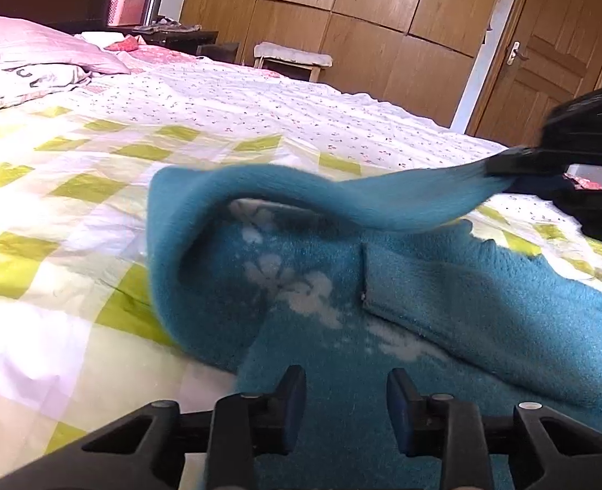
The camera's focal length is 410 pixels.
What's the spatial distance between the spot at (393, 467) and the sweater at pixel (454, 296)? No need to be exact. Answer: Roughly 15cm in a straight line.
How far into the scene is the sweater at pixel (454, 296), counting from the camera? No need to be exact. Answer: It's 27cm away.
Give me the range from the camera to the spot at (515, 58). No need to be exact. Answer: Roughly 236cm from the viewpoint.
The spot at (515, 58) and the spot at (548, 304): distance? No need to be exact. Answer: That's roughly 278cm.
How far apart, point to point, are the spot at (565, 17) and the spot at (288, 81)? No need to be exact. Answer: About 246cm, straight-line.
